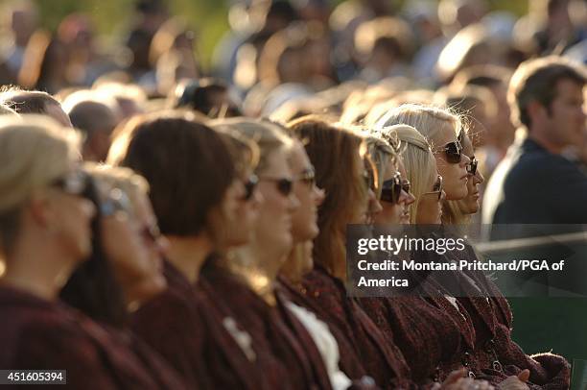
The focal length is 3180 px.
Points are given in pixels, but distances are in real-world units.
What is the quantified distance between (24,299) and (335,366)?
2.84 meters

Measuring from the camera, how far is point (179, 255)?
324 inches

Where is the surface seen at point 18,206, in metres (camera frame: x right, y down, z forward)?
(-0.58, 0.02, 6.65)

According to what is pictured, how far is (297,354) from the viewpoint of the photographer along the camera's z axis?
855 cm

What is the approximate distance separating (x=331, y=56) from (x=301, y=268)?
76.1ft

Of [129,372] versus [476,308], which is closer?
[129,372]

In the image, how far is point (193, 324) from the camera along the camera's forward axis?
7.72 metres

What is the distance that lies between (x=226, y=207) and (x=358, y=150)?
7.44 feet

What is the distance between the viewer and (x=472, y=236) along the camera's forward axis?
12.7 metres

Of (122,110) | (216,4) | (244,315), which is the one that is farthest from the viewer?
(216,4)

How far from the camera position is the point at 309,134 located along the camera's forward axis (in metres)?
10.4

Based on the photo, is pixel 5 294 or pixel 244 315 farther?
pixel 244 315

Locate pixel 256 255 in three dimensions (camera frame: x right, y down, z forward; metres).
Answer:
(-0.10, 0.17, 8.90)

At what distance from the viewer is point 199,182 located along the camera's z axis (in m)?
8.07

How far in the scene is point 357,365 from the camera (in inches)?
383

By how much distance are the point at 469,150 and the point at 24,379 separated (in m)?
6.58

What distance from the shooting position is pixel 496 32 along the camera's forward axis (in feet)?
105

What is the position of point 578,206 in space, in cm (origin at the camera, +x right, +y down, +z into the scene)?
(149, 6, 1655)

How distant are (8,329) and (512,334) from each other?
645cm

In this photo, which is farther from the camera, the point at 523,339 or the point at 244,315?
the point at 523,339

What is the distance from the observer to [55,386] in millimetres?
6469

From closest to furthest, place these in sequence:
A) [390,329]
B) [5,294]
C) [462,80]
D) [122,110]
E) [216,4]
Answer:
[5,294], [390,329], [122,110], [462,80], [216,4]

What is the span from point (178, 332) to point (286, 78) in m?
18.8
